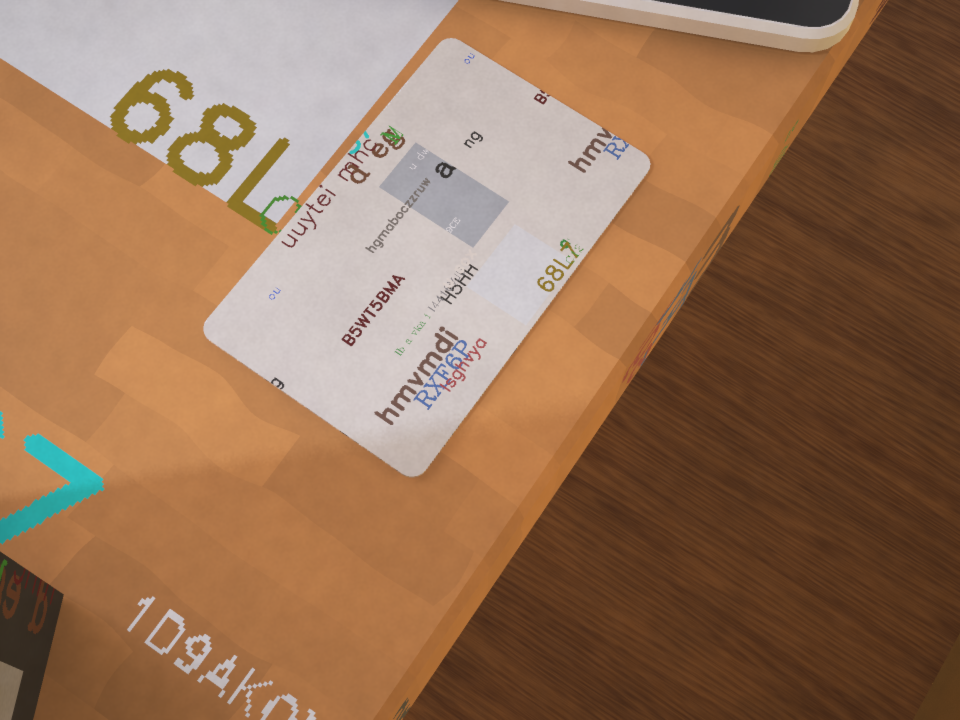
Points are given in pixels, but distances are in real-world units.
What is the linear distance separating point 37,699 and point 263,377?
7.2 cm

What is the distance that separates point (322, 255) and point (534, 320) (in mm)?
45

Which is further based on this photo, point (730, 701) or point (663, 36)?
point (730, 701)

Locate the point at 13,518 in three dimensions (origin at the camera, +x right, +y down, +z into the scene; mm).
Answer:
(-88, 30, 254)

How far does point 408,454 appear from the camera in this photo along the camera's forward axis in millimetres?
259

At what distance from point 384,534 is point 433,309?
0.047m

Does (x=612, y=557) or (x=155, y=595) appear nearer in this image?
(x=155, y=595)

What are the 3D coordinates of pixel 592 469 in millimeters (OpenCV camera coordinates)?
(81, 79, 968)

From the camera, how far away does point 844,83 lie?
1.085 m

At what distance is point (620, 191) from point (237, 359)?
0.282 feet

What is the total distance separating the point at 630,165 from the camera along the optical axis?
0.924 feet

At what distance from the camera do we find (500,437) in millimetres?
261

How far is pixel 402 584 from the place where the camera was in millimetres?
251

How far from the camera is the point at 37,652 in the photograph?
238mm

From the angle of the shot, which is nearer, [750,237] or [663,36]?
[663,36]

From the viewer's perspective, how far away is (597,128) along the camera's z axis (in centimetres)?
28.5

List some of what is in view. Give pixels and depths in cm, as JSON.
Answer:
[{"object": "card", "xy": [427, 255], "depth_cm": 27.4}]

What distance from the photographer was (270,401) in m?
0.263
